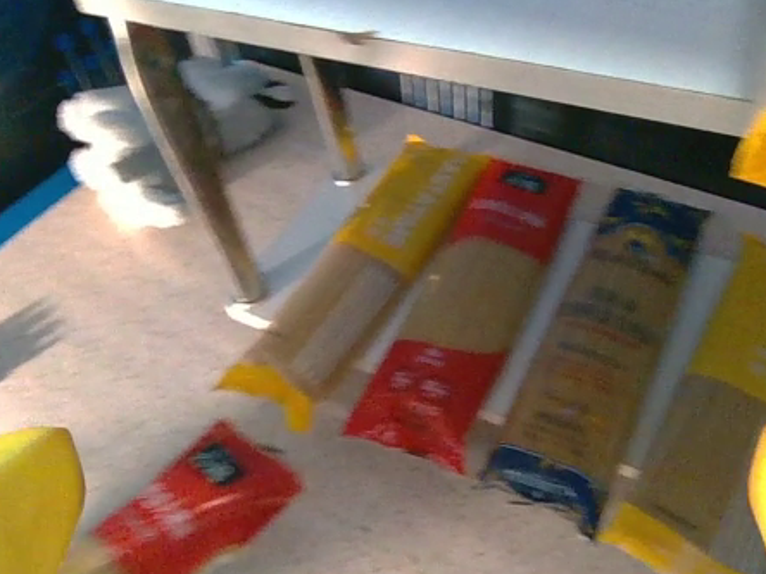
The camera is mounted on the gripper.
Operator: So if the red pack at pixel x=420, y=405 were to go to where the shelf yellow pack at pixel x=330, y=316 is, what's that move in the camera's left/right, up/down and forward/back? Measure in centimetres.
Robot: Left: 6.5 centimeters, up: 4.8 centimeters, forward: 6.2 centimeters
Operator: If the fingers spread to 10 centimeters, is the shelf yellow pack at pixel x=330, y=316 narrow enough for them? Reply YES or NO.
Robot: YES
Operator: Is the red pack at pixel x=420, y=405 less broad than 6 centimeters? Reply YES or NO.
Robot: NO
